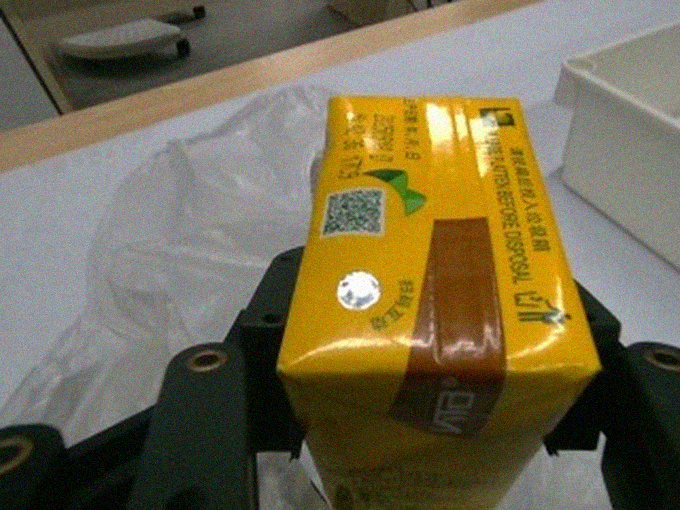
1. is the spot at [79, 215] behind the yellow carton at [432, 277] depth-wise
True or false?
true
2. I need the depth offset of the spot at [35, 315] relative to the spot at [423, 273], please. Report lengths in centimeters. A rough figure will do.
19cm
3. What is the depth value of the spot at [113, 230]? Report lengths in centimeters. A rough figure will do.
30cm
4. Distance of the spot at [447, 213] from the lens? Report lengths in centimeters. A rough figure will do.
8cm
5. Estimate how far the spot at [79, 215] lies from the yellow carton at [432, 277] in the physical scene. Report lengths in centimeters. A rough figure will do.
31cm
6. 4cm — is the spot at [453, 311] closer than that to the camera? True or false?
false
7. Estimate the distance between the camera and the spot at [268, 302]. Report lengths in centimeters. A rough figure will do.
8cm
